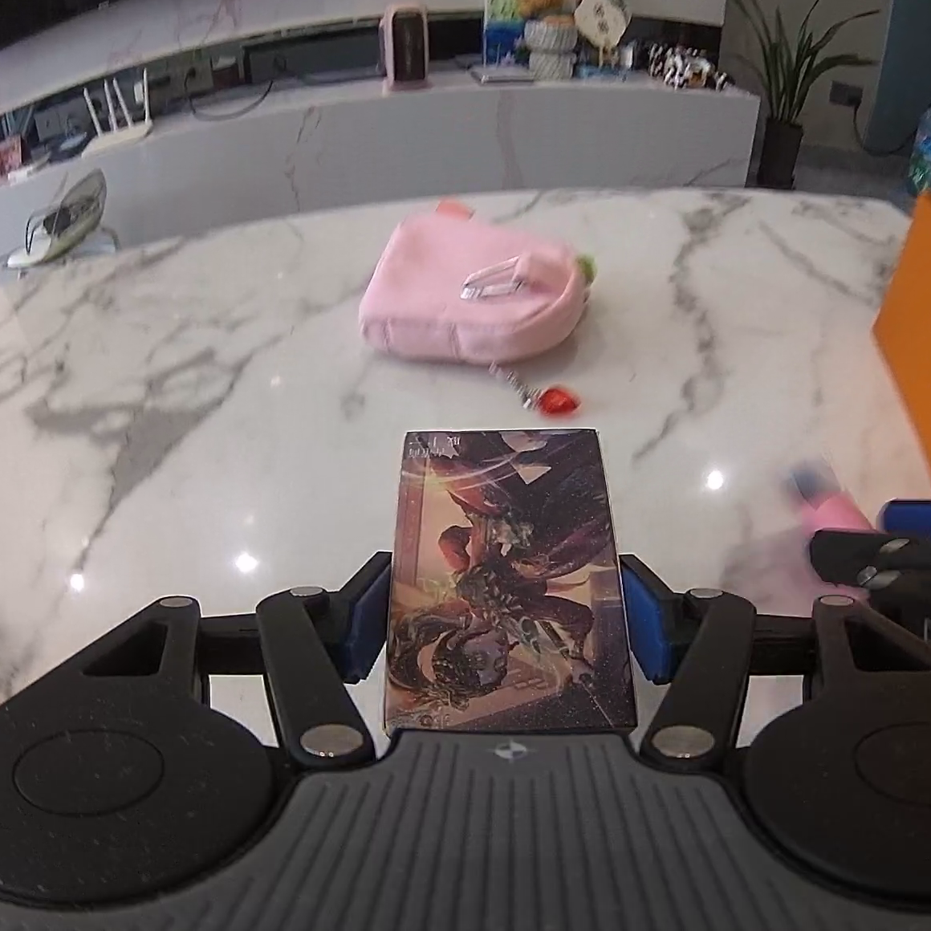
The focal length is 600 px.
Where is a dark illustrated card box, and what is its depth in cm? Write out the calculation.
Position in the image: (507, 579)
Edge pixels: (391, 583), (619, 580)
Apparent span = sqrt((619 - 391)^2 + (583 - 580)^2) = 228 px
True span ≈ 5.3 cm
Depth = focal length * true span / apparent span = 600 * 5.3 / 228 = 13.9 cm
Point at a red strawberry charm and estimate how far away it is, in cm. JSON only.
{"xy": [559, 402], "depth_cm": 31.1}
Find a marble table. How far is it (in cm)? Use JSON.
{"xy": [146, 410], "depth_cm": 31.3}
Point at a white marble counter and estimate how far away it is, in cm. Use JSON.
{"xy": [427, 121], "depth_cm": 134.9}
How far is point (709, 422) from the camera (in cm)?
31.3
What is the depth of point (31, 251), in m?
1.009
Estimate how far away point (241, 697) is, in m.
0.197
